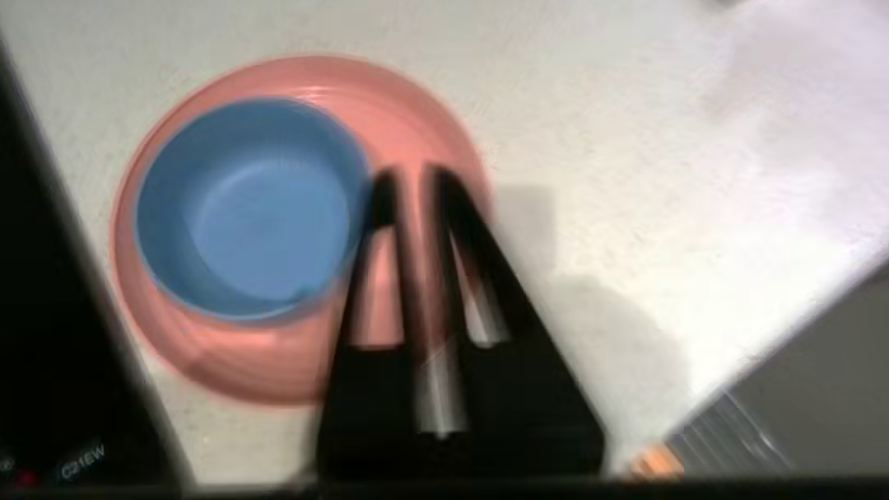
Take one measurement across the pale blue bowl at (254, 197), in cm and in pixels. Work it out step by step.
True size: about 12.4 cm
Edges: (211, 316), (290, 100)
Size in the image = sqrt((290 - 211)^2 + (316 - 100)^2) = 230 px
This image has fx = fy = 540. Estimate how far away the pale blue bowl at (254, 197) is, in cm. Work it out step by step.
Depth = focal length * true size / size in the image = 540 * 12.4 / 230 = 29.1 cm
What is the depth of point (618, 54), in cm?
34.3
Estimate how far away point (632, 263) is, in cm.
29.0
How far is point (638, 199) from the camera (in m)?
0.304
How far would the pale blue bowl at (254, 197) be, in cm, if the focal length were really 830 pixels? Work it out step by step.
Depth = focal length * true size / size in the image = 830 * 12.4 / 230 = 44.7 cm
